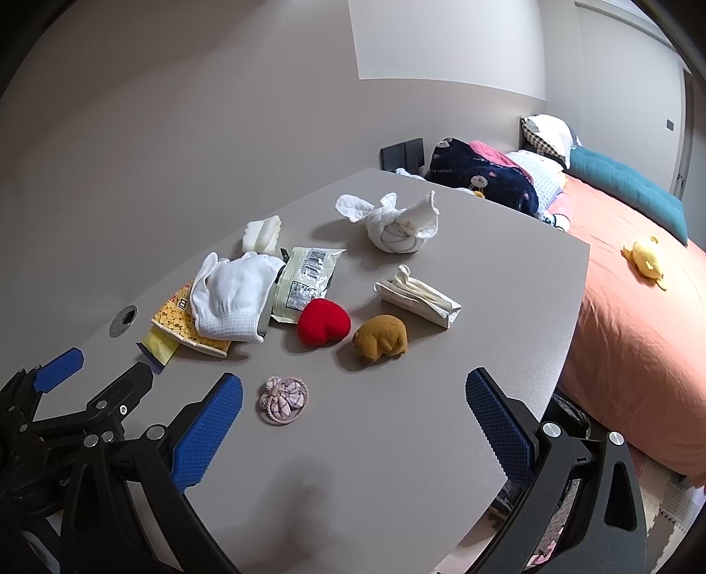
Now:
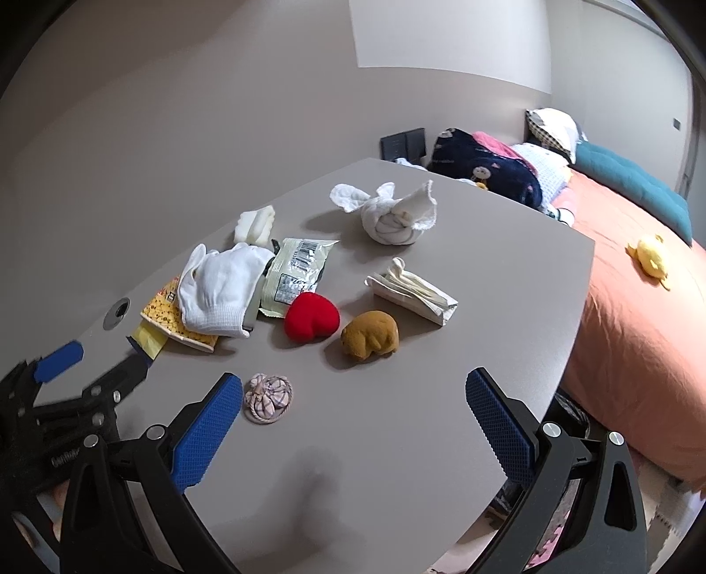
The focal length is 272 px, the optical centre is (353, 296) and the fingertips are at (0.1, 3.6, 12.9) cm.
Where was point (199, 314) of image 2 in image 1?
[213, 320]
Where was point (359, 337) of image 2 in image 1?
[371, 340]
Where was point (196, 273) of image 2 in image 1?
[208, 281]
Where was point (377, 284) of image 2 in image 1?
[385, 290]
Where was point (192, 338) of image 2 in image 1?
[204, 344]
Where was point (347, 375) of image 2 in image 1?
[359, 376]
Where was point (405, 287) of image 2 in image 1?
[412, 292]
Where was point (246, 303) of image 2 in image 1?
[260, 310]
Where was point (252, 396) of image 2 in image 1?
[268, 398]
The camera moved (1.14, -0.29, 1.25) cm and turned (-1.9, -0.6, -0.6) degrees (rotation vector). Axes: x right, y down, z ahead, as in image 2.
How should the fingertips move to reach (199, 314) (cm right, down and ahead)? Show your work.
Match in image 1: (213, 320)
Lens distortion: too large to triangulate
Estimated depth ≈ 21.8 cm
Right of the camera ≈ -14.0 cm
Down from the camera ≈ 1.6 cm
Offset = (right, down, depth) − fingertips = (-14.0, 1.6, 21.8) − (0.1, 3.6, 12.9) = (-14.1, -2.0, 8.9) cm
Would the fingertips close on that exact spot? no
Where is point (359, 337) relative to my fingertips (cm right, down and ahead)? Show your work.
Match in image 1: (371, 340)
Lens distortion: small
Without the rotation = (371, 340) rotated by (1.9, 0.6, 0.6) degrees = (373, 331)
Parallax in x = 373 − 359 = 14 px
Pixels from centre = 373 − 353 = 20 px
Depth = (focal length × move right − pixels from centre × move ahead) ÷ parallax = (272 × 1.14 − 20 × 1.25) ÷ 14 = (310.08 − 25) ÷ 14 = 285.08 ÷ 14 = 20.4 cm
Right of the camera = (x − centre x) × depth ÷ focal length = (359 − 353) × 20.4 ÷ 272 = 0.4 cm
Down from the camera = (y − centre y) × depth ÷ focal length = (337 − 296) × 20.4 ÷ 272 = 3.1 cm
Offset = (right, down, depth) − fingertips = (0.4, 3.1, 20.4) − (0.1, 3.6, 12.9) = (0.3, -0.5, 7.5) cm
Would the fingertips close on that exact spot? no
